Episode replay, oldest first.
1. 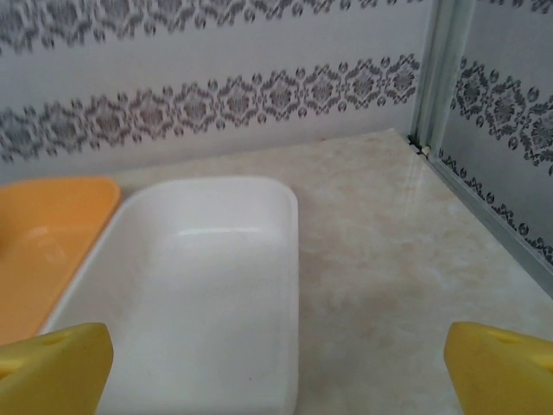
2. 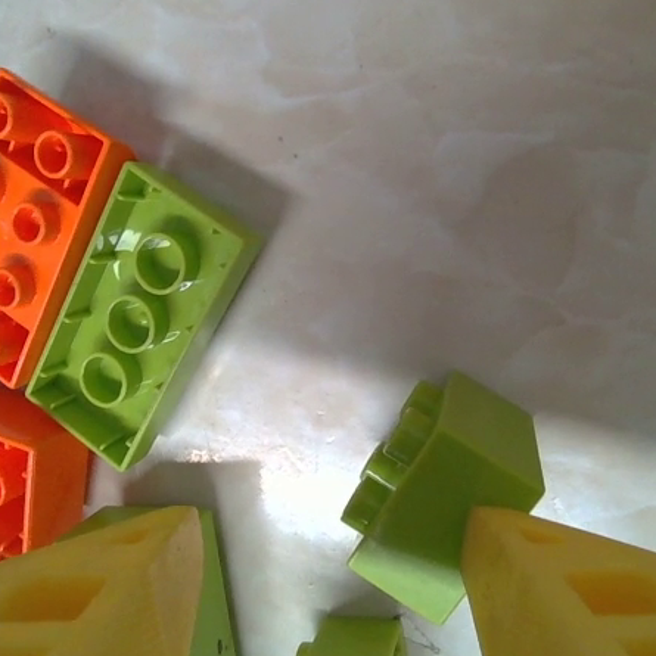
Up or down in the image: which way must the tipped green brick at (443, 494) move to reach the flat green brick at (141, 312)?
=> up
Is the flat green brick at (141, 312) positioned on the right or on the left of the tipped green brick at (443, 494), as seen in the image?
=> left
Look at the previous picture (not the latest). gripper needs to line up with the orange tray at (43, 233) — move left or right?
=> left
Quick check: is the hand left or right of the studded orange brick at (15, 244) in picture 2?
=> right
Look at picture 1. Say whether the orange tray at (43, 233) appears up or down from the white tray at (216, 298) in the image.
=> up
